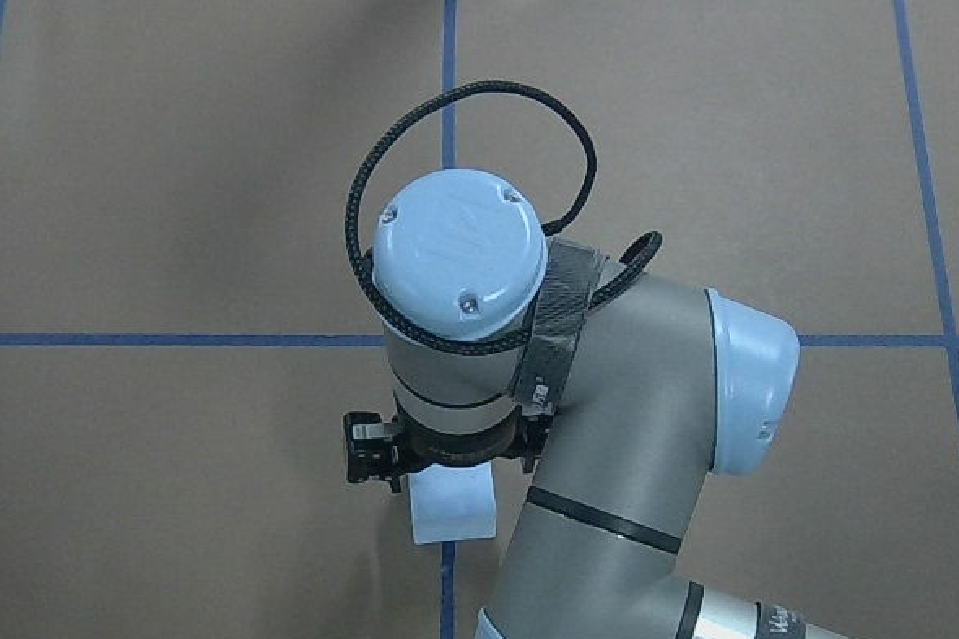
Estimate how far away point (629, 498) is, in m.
0.49
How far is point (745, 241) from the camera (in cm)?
93.6
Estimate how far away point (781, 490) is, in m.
0.86
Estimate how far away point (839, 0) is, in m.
1.02
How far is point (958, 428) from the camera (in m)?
0.88
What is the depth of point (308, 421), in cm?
87.0
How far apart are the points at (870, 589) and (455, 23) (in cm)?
60.4
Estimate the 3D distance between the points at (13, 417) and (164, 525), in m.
0.15
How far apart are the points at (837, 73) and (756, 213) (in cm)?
16.6
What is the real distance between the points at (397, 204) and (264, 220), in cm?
47.9
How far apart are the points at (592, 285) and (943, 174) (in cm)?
60.7
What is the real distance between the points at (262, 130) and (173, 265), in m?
0.15
